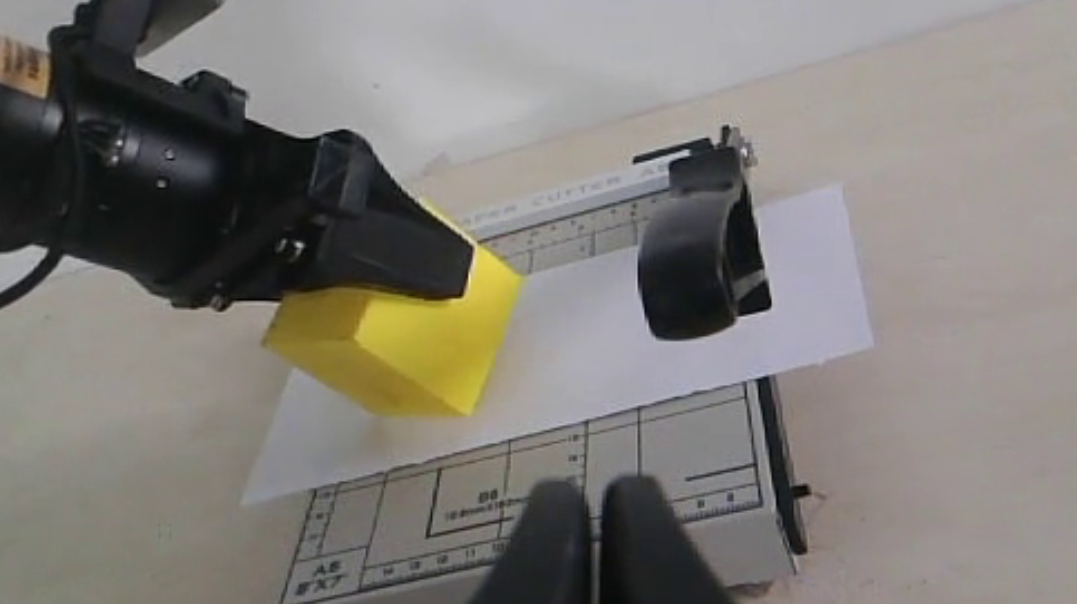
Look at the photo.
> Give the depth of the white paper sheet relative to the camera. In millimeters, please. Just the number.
440
